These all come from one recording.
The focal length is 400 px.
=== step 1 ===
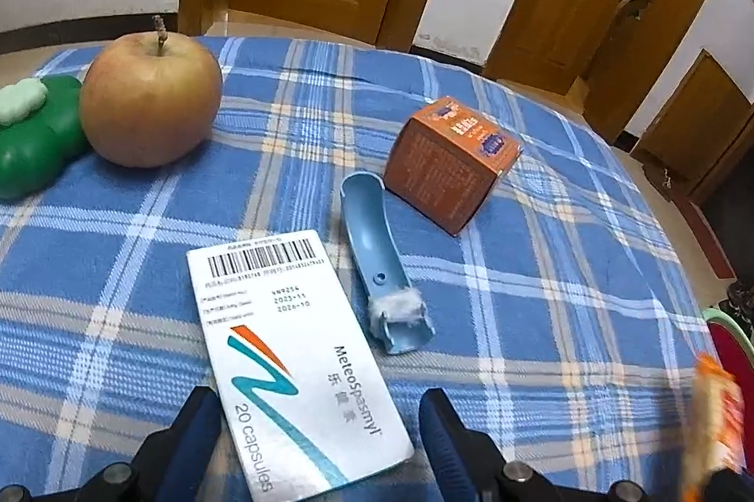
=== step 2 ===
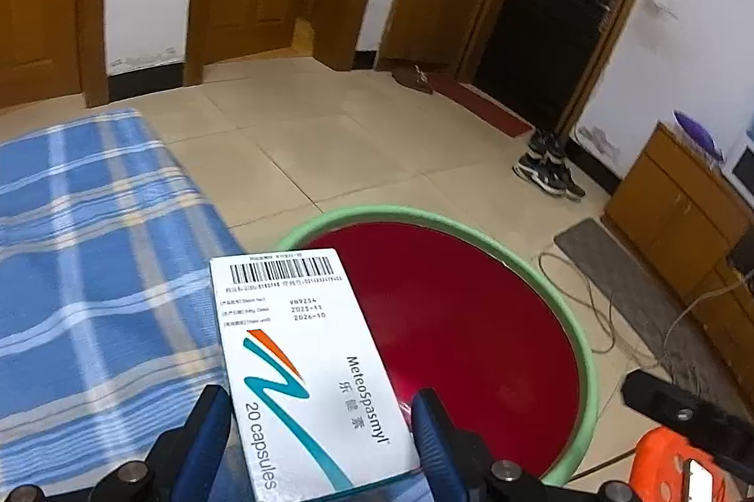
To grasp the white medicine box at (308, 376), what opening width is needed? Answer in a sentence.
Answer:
My estimate is 1.8 inches.
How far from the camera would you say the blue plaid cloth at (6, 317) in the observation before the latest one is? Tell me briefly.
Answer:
4.7 inches.
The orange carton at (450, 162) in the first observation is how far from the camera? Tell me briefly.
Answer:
Roughly 6.5 inches from the viewpoint.
